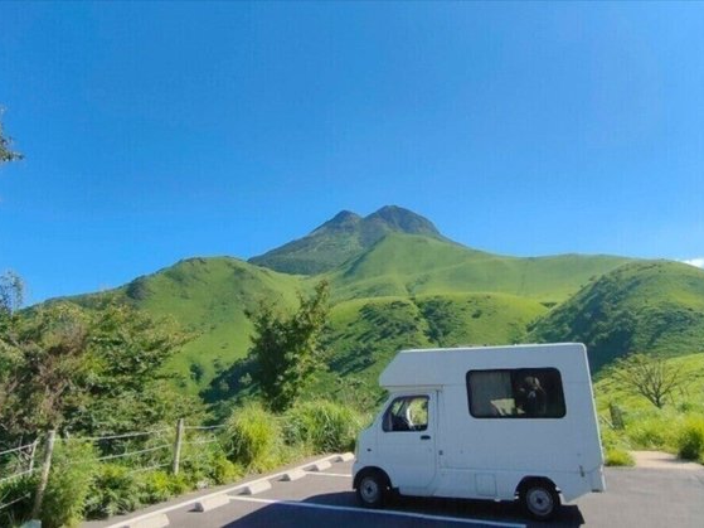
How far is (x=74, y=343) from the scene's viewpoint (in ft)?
34.8

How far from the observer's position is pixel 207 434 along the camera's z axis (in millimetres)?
12037

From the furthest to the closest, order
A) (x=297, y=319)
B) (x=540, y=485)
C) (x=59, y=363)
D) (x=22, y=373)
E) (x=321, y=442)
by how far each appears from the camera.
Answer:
(x=297, y=319) > (x=321, y=442) > (x=22, y=373) > (x=59, y=363) > (x=540, y=485)

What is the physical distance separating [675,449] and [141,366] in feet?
54.4

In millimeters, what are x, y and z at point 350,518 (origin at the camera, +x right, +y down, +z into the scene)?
(-22, 4020, 7703)

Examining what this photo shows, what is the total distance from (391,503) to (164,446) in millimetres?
4750

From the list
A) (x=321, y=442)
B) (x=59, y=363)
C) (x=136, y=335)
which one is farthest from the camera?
(x=136, y=335)

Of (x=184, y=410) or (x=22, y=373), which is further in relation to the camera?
(x=184, y=410)

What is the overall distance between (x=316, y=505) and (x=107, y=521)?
330 cm

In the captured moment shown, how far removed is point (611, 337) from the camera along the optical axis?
257ft

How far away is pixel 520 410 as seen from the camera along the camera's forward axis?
751cm

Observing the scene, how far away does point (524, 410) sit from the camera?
7.49 metres

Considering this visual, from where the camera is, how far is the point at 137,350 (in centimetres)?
1672

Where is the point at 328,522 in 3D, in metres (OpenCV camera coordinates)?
(-0.37, 3.98, 7.51)

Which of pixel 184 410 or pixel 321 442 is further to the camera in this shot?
pixel 184 410

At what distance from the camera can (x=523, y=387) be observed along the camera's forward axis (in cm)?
760

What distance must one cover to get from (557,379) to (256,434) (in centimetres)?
724

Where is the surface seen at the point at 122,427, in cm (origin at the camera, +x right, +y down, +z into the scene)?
(-685, 489, 1461)

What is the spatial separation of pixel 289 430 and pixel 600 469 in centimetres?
895

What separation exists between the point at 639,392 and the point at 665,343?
126 ft

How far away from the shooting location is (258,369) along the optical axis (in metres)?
20.1

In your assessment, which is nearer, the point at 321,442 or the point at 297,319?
the point at 321,442

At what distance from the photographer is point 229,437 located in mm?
11501
